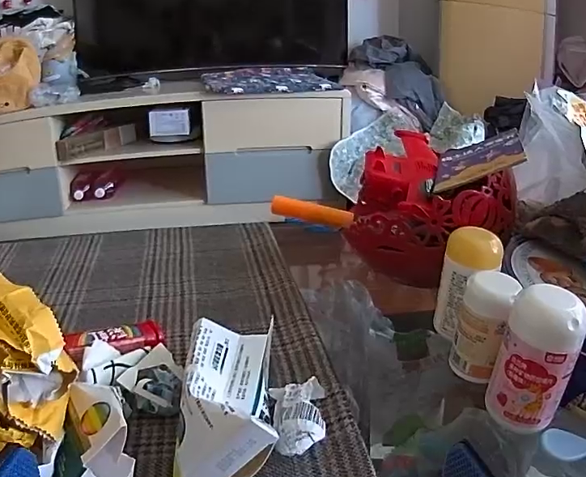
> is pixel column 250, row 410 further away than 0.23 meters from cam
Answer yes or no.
yes
